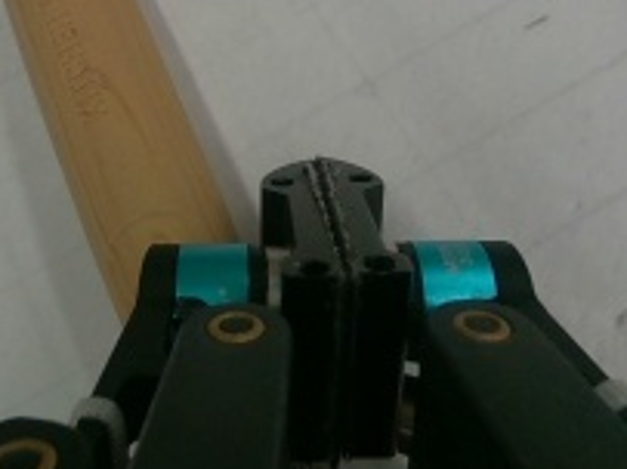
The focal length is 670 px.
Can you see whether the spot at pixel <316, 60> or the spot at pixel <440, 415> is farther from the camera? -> The spot at pixel <316, 60>.
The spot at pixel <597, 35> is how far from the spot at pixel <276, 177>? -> Approx. 6.8 centimeters.
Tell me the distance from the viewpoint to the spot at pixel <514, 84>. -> Approx. 11.9 centimeters.
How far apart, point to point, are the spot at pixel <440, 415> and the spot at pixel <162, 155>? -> Approx. 5.6 centimeters.
